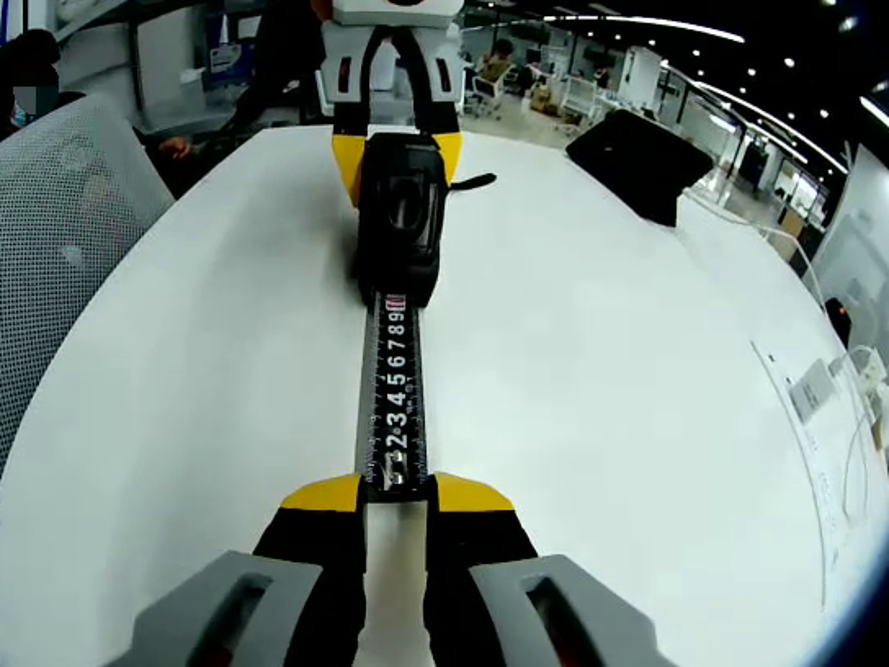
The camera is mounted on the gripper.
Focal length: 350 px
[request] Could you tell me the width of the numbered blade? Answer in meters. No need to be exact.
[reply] A grasp on the numbered blade requires a jaw opening of about 0.02m.
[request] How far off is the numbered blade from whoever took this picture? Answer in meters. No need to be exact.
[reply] The numbered blade sits 0.13m from the camera.
